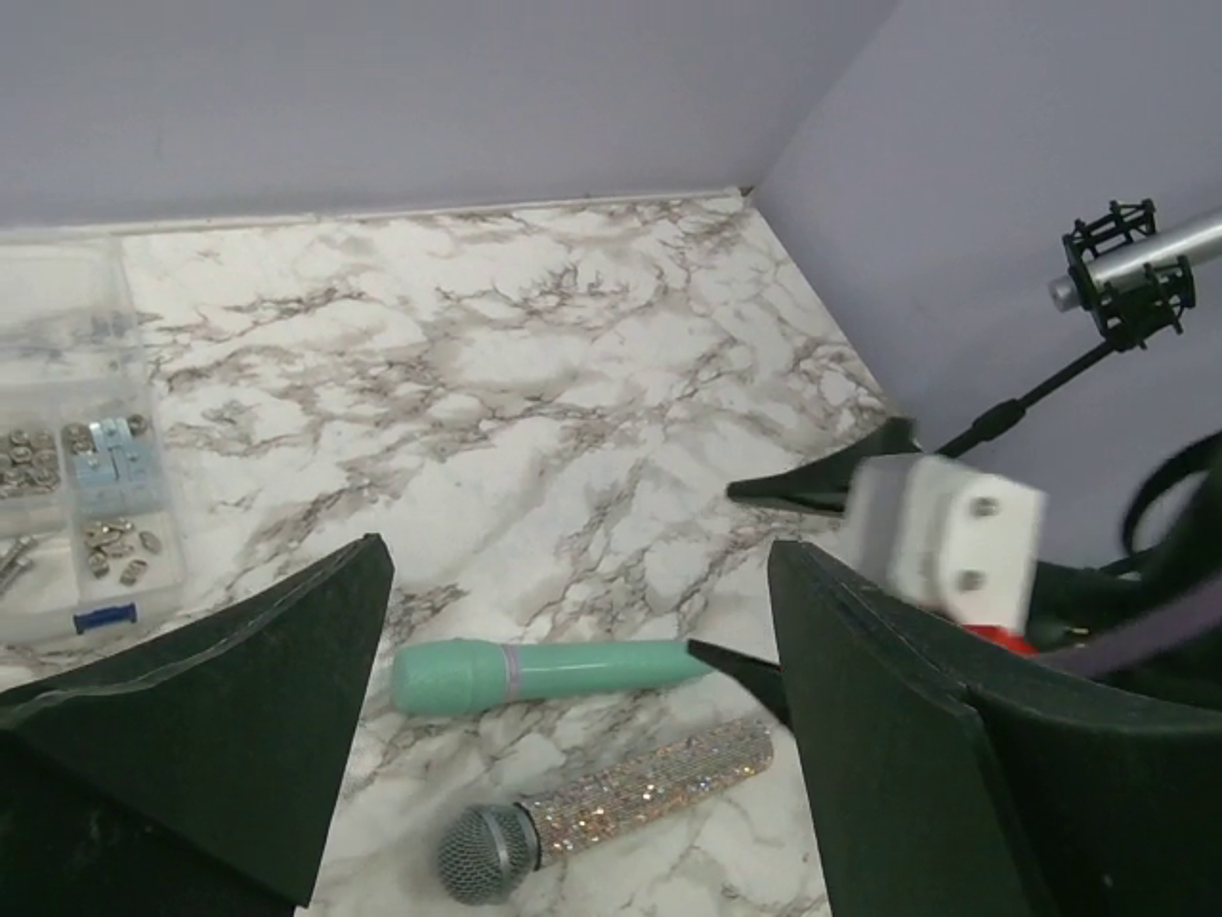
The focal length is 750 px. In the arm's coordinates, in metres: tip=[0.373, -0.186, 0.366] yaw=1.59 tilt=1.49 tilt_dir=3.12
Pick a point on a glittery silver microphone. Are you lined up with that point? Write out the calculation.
Glittery silver microphone: at (493, 845)
Going straight down, the gripper lands at: (330, 829)
Offset right in the picture ≈ 0.078 m
Offset up in the picture ≈ -0.008 m
Picture right, in the arm's axes = (cos(yaw), sin(yaw)) = (cos(1.59), sin(1.59)) = (-0.019, 1.000)
Picture up, in the arm's axes = (-sin(yaw), cos(yaw)) = (-1.000, -0.019)
Move = offset right × picture right + offset up × picture up = 0.078 × (-0.019, 1.000) + (-0.008) × (-1.000, -0.019) = (0.007, 0.078) m
Target = tip + move = (0.373, -0.186) + (0.007, 0.078) = (0.380, -0.108) m
Distance to move = √(0.007² + 0.078²) = 0.078 m
Lined up (within 0.02 m)? 0.078 ≥ 0.02, so no
